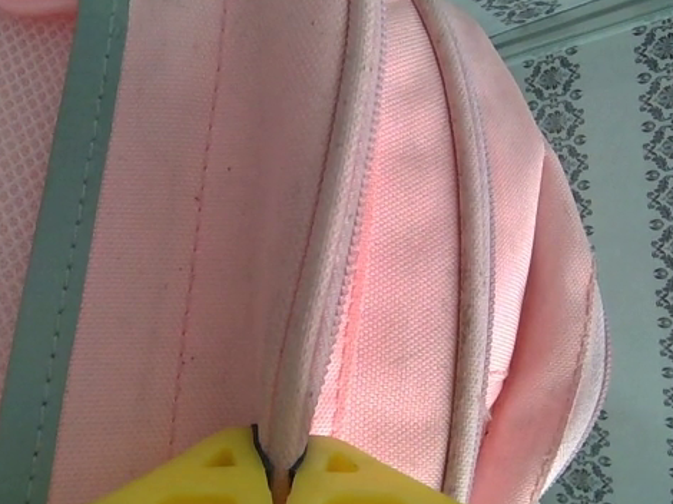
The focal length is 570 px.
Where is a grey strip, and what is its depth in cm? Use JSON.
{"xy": [47, 317], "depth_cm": 10.9}
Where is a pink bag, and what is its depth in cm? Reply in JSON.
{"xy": [334, 245], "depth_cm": 9.3}
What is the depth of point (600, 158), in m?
0.714
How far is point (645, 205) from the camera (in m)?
0.680
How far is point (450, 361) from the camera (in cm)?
12.2
